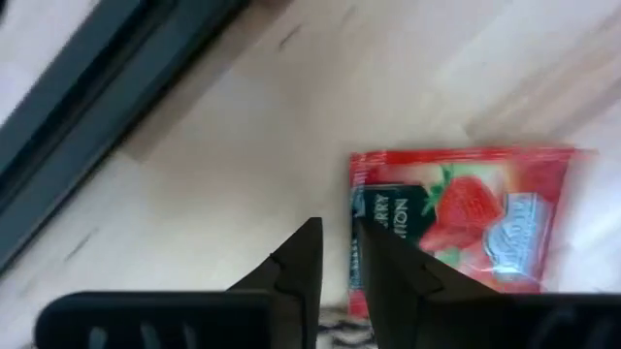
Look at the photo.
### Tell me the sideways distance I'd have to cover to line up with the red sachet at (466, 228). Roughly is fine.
4 cm to the right

